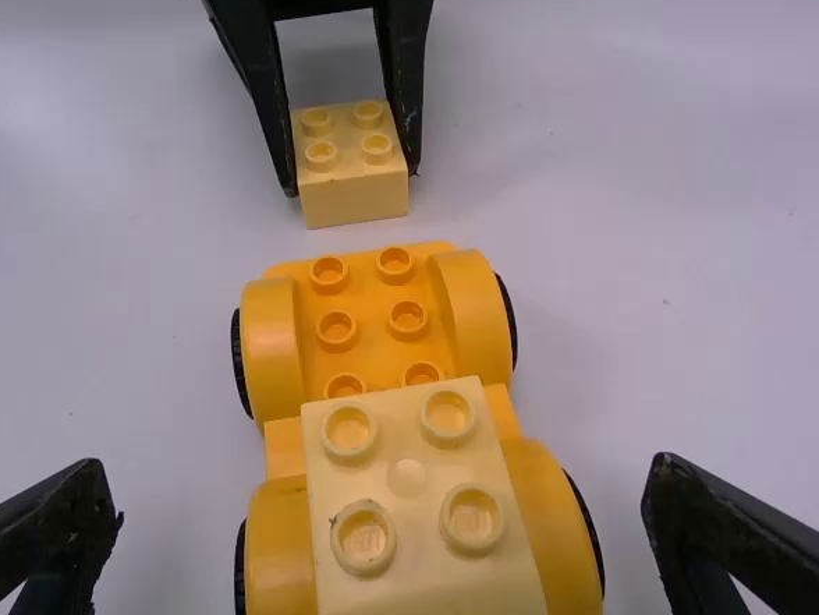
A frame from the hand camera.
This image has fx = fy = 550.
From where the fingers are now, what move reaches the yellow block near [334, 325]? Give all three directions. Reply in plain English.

To touch the yellow block near [334, 325], the robot must shift its gripper 1.0cm to the left, 1.0cm up and 3.9cm forward.

